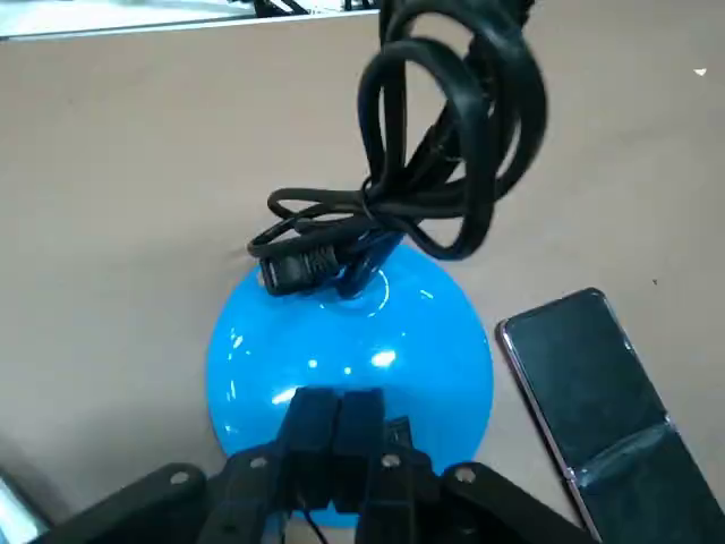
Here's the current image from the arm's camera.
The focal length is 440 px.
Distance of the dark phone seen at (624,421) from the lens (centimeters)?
23.1
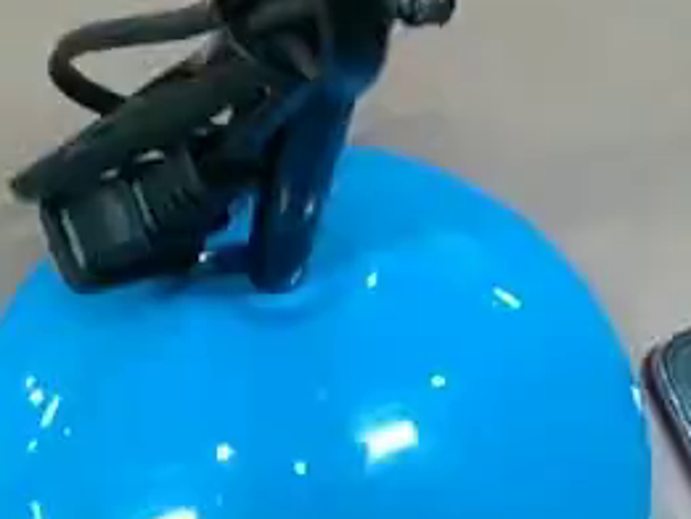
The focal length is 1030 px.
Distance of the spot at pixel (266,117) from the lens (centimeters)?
14.4
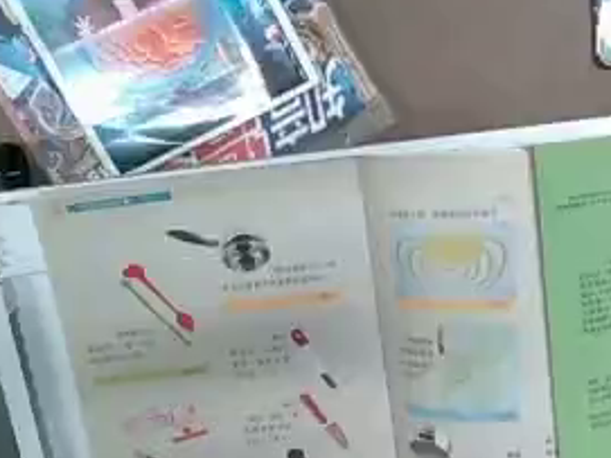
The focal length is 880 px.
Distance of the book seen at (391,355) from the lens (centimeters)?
45.1
